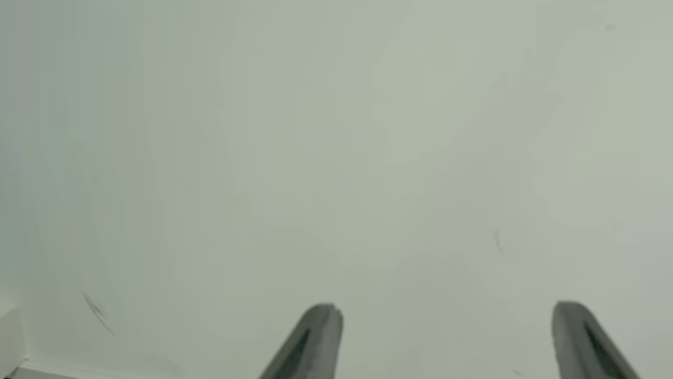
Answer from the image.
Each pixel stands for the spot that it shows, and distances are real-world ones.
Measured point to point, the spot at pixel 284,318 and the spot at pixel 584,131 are 16.6 inches apart.
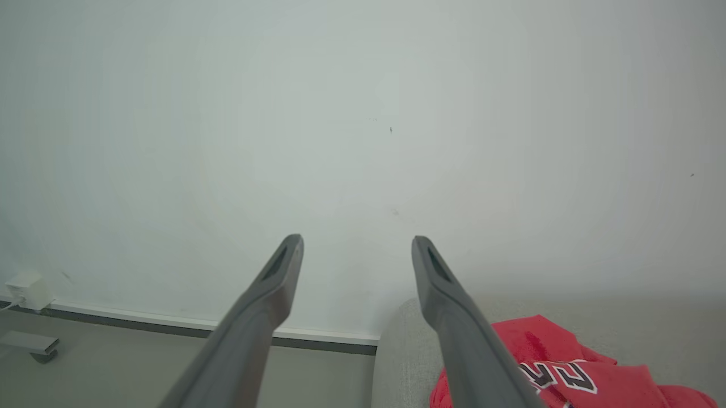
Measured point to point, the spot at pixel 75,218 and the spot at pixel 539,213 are 41.9 inches apart.
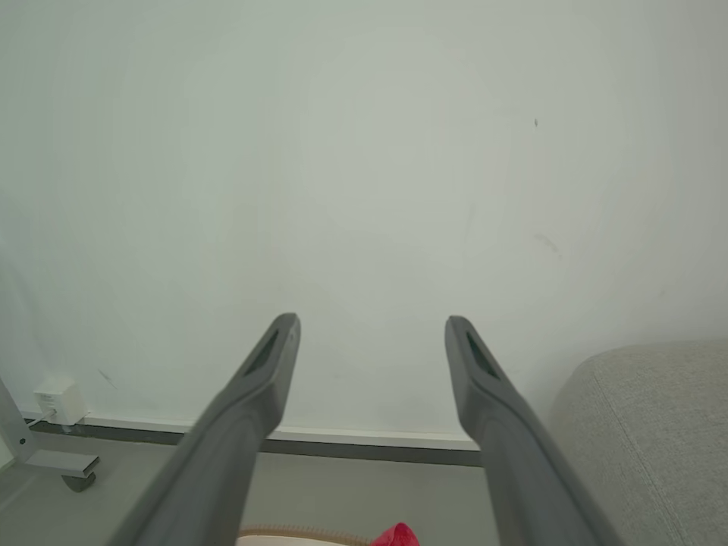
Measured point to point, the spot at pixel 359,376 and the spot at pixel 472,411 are 24.7 inches apart.
